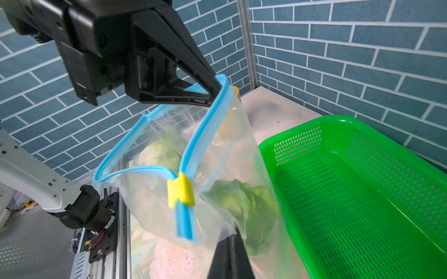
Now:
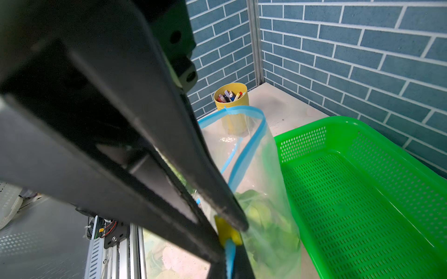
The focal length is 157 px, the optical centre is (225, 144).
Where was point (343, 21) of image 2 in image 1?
[333, 19]
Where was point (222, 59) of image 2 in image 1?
[215, 63]
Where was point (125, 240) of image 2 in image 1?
[111, 254]
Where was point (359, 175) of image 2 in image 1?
[359, 176]
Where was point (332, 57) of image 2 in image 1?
[324, 56]
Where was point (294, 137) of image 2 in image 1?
[288, 138]
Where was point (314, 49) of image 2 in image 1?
[306, 50]
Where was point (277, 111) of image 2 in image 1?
[272, 114]
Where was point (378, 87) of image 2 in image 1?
[373, 83]
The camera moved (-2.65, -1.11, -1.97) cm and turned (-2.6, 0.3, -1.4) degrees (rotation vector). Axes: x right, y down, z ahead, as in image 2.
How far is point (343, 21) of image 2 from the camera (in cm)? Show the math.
Match in image 1: (333, 19)
Lens distortion: small, but non-square pixels can throw off triangulation
Estimated depth ≈ 40.7 cm
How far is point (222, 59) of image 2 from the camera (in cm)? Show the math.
Match in image 1: (215, 63)
Lens distortion: small, but non-square pixels can throw off triangulation
Estimated depth ≈ 71.0 cm
